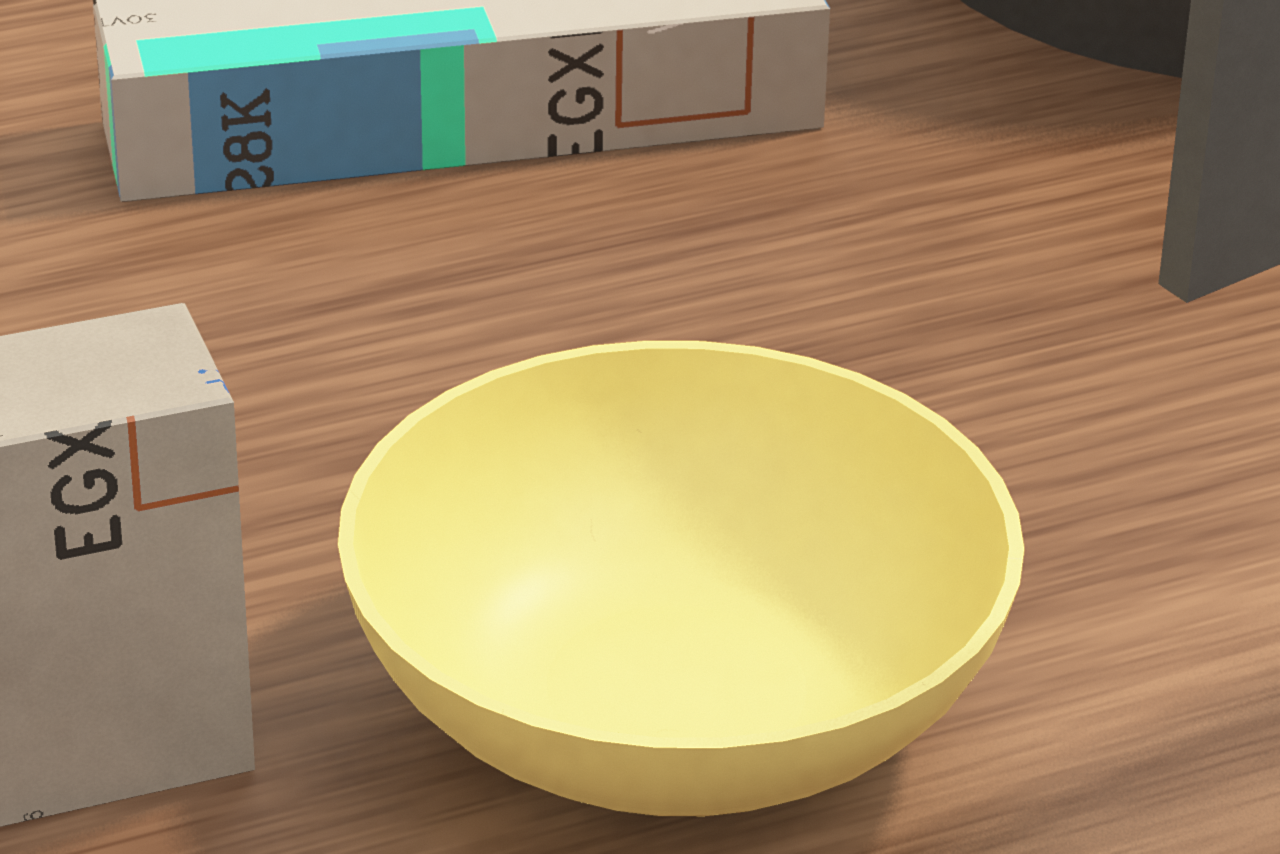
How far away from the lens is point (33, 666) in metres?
0.703

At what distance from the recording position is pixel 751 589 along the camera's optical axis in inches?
30.83

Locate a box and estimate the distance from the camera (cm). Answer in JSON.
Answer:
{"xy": [437, 83], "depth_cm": 92.0}

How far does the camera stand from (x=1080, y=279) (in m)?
0.897

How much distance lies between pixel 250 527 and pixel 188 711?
0.091m

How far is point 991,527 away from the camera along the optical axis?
0.746 m

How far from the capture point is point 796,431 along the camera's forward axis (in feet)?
2.587

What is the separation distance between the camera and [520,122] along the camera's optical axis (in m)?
0.933

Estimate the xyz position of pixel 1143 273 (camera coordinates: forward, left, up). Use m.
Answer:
(0.900, -0.125, 0.038)

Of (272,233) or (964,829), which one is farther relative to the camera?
(272,233)

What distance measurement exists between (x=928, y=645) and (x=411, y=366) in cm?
16.9

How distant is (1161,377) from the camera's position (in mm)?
862

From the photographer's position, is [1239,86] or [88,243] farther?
[88,243]

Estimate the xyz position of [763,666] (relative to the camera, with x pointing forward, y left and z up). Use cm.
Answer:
(76.2, -2.6, -5.0)

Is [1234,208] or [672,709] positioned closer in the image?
[1234,208]

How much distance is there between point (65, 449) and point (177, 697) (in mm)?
67

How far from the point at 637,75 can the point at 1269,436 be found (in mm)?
196

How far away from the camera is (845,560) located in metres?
0.779
